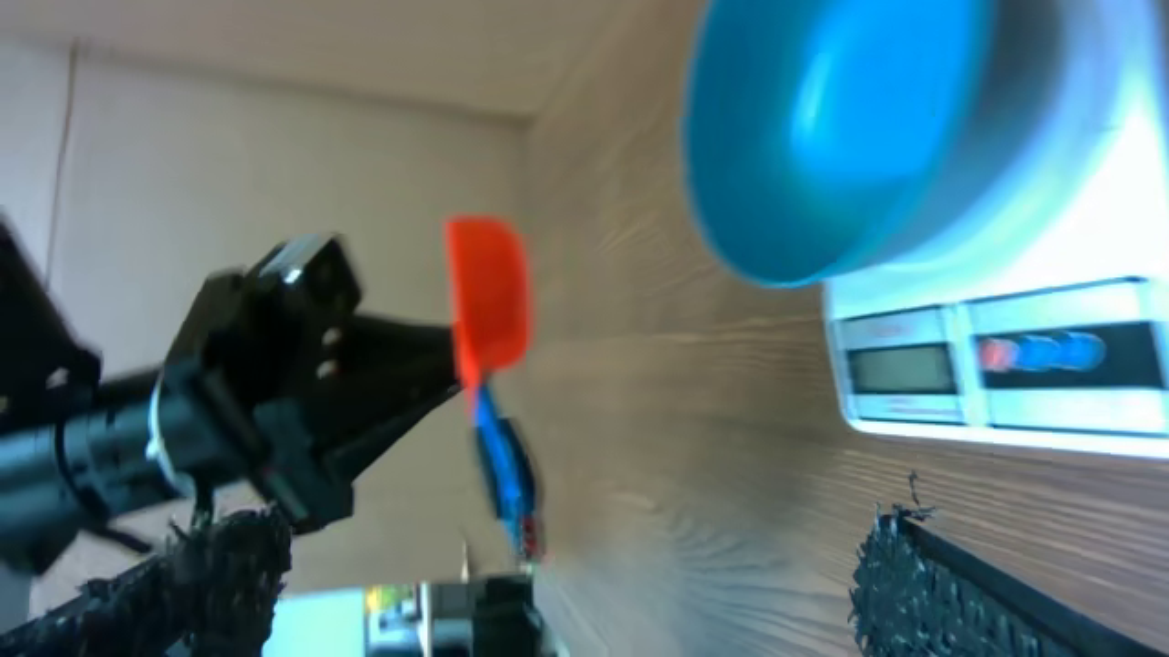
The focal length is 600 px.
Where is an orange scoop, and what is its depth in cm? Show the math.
Position in the image: (484, 247)
Edge pixels: (484, 217), (496, 370)
Apparent size = sqrt((496 - 484)^2 + (370 - 217)^2) = 153 px
Physical size: about 5.7 cm
Depth = focal length * physical size / apparent size = 600 * 5.7 / 153 = 22.4 cm
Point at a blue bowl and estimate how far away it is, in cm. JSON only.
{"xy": [833, 81], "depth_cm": 30.1}
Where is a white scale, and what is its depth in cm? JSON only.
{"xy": [996, 331], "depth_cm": 24.5}
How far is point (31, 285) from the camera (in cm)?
21.2
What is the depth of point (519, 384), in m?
1.010
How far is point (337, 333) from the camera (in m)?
0.241
